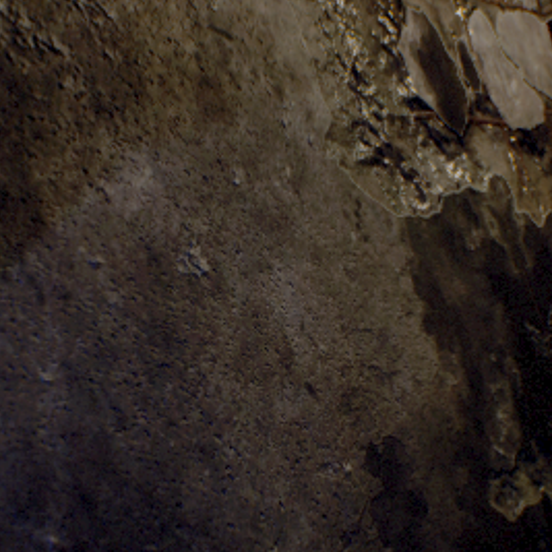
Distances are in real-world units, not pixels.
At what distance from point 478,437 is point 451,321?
0.25 m

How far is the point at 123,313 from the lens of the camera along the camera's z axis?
2.83 feet

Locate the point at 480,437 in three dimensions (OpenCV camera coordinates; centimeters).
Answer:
(43, 35, 137)

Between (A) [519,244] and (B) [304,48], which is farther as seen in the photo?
(A) [519,244]

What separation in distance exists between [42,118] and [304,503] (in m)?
0.64

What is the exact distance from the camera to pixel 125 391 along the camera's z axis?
0.84m

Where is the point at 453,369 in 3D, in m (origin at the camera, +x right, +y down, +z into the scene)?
(0.37, 0.20, 1.37)

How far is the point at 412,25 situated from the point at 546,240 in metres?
0.74

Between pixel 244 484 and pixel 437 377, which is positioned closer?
pixel 244 484

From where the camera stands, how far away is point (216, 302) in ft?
3.13

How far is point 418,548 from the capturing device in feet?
3.65

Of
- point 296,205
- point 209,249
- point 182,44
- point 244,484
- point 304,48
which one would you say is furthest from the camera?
point 304,48

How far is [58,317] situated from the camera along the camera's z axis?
824 mm

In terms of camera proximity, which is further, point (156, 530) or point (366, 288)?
point (366, 288)

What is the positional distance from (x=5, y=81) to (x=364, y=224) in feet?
2.26

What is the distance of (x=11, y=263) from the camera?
32.0 inches

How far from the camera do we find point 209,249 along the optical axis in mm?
977

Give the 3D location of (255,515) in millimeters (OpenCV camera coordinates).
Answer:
(-29, 333, 882)

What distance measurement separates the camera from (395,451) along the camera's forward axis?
115 cm

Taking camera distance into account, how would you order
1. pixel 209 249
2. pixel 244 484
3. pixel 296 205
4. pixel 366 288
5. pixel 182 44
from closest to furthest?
1. pixel 244 484
2. pixel 209 249
3. pixel 182 44
4. pixel 296 205
5. pixel 366 288

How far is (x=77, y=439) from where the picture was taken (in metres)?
0.80

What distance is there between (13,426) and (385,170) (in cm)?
92

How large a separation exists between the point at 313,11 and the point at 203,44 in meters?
0.37
